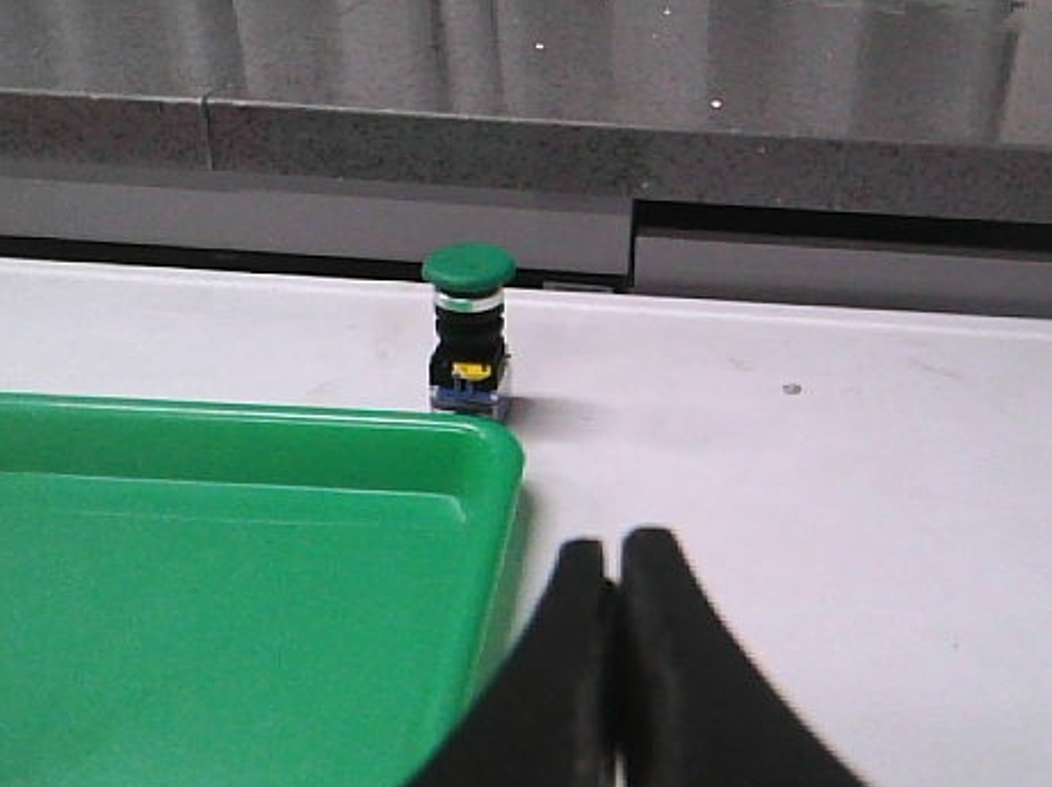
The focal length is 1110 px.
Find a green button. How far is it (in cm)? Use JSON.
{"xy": [462, 270], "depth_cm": 45.8}
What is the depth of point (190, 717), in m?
0.346
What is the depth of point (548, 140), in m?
0.584
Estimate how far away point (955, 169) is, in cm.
57.2
